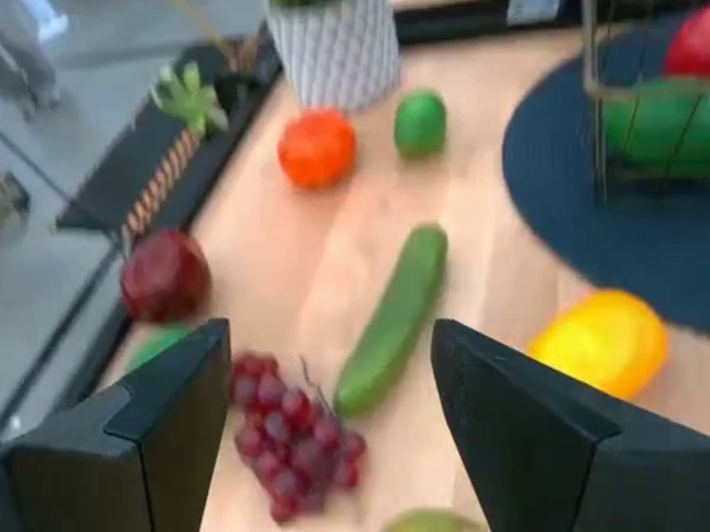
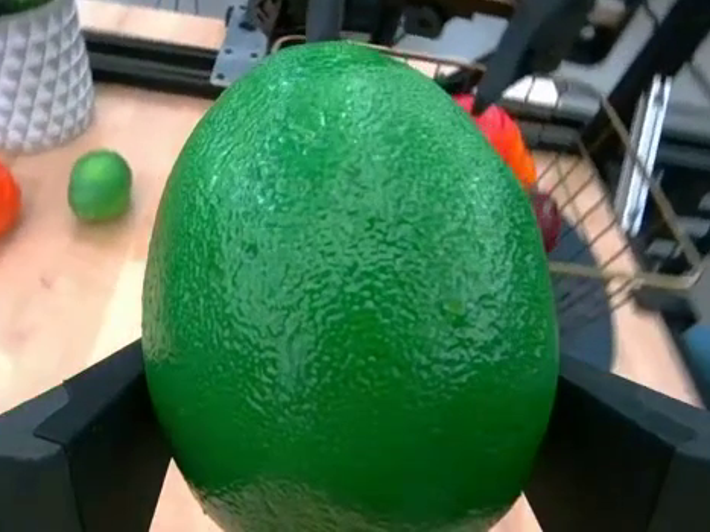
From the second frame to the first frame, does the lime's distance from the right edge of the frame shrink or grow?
shrink
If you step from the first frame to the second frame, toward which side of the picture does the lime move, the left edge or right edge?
left edge
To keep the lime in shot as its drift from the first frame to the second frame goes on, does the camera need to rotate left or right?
left
